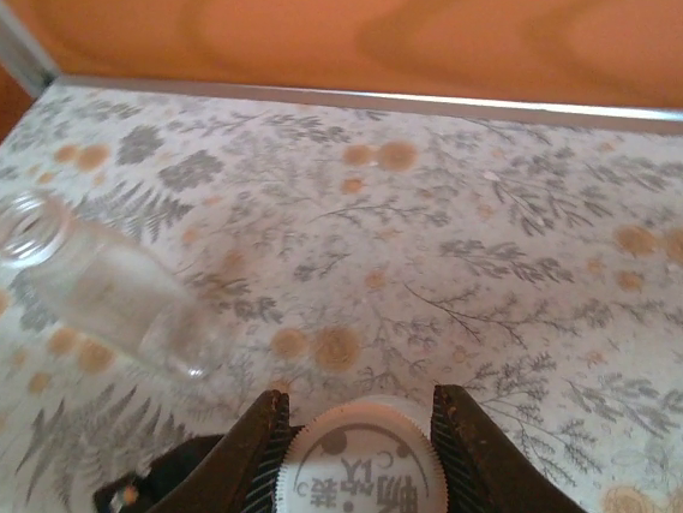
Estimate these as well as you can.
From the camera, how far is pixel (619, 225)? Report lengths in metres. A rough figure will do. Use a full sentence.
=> The camera sees pixel (619, 225) at a depth of 0.38 m.
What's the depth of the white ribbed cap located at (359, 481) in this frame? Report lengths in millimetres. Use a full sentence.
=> Looking through the camera, the white ribbed cap located at (359, 481) is about 69 mm away.
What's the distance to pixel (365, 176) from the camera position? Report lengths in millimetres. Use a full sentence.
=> The distance from the camera to pixel (365, 176) is 458 mm.
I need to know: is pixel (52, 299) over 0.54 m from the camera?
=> no
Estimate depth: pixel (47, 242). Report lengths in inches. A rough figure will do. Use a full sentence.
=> From the lens, pixel (47, 242) is about 9 in away.
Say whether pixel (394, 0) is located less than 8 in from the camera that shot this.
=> no
